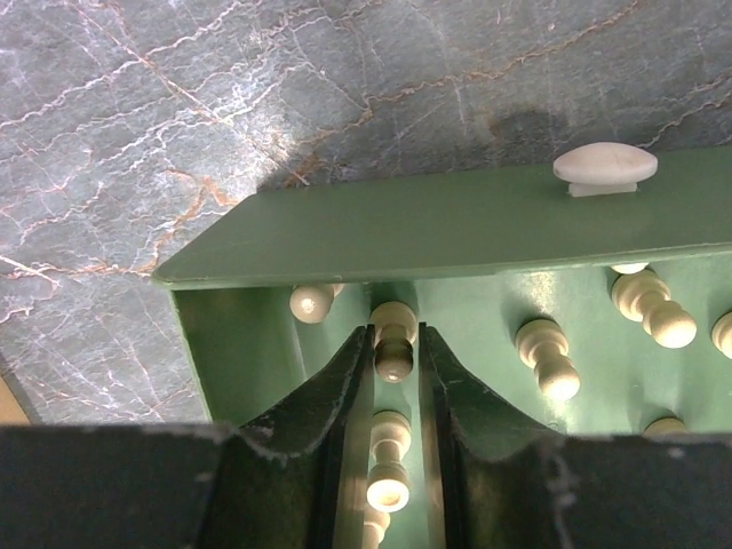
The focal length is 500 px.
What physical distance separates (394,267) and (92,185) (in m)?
0.112

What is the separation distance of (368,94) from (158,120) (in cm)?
6.0

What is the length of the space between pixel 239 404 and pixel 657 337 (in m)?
0.113

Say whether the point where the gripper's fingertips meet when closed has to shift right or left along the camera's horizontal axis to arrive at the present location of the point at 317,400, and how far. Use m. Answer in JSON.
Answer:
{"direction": "left", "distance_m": 0.018}

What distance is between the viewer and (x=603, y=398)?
170mm

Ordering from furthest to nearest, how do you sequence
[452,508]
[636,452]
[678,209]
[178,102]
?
[178,102] → [678,209] → [452,508] → [636,452]

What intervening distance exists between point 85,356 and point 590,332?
17.3cm

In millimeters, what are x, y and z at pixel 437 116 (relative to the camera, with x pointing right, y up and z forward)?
(20, 45, 138)

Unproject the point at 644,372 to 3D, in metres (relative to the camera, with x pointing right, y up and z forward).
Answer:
(0.097, -0.034, 0.165)

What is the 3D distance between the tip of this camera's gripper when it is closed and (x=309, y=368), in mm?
39

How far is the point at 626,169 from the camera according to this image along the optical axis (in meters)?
0.100

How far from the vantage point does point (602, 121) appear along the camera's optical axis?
0.444ft

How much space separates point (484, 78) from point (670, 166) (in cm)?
5.4

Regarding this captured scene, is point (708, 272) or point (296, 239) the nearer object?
point (296, 239)

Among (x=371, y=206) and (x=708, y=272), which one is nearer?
(x=371, y=206)

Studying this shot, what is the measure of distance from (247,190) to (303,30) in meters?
0.047

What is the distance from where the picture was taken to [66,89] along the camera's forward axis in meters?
0.142

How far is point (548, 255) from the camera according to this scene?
0.269 feet

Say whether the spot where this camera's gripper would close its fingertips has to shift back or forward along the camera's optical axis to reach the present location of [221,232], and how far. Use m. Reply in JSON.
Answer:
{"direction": "back", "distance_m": 0.035}

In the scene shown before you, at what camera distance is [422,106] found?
0.137 m

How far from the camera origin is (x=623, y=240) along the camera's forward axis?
83 mm

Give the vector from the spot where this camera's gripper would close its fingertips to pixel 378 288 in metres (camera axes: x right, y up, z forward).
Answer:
(-0.005, 0.014, 0.010)

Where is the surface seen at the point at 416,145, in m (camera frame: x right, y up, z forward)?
(0.015, 0.037, 0.142)

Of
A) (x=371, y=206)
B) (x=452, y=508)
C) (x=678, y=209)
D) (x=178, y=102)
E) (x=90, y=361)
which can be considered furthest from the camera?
(x=90, y=361)

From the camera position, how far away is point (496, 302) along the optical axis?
0.158m

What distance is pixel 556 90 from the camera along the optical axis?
13.3 centimetres

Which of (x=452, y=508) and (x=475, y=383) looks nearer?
(x=452, y=508)
